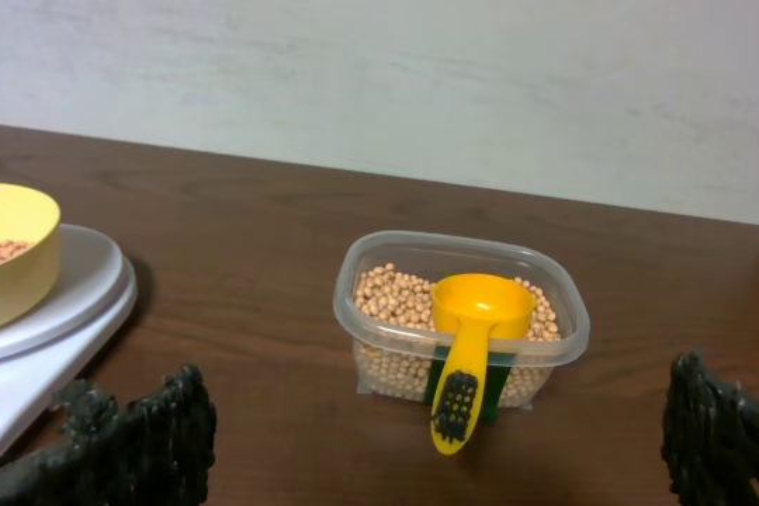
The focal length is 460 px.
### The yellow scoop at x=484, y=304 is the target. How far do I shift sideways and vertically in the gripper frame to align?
Right: 3.5 cm, then down: 8.7 cm.

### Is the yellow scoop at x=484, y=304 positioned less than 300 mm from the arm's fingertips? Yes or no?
Yes.

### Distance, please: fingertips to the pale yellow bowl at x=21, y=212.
Approx. 33.9 cm.

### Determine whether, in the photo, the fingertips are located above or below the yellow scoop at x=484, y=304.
Below.

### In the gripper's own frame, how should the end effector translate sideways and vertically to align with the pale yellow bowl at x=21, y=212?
Left: 26.8 cm, then down: 2.9 cm.

